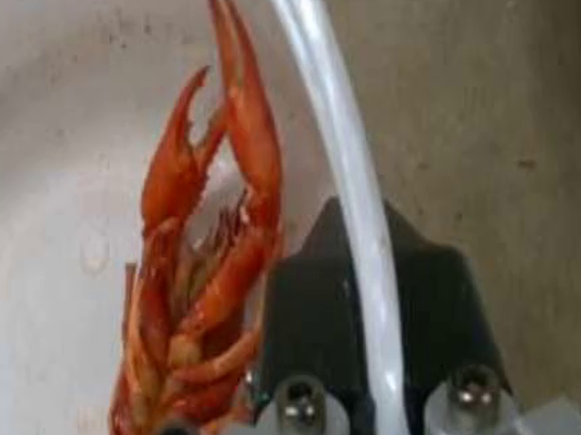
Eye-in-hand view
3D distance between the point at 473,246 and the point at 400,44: 22 cm
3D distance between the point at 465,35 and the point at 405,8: 9 cm
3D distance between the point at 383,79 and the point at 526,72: 18 cm
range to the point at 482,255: 77 cm
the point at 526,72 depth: 77 cm
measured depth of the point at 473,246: 78 cm
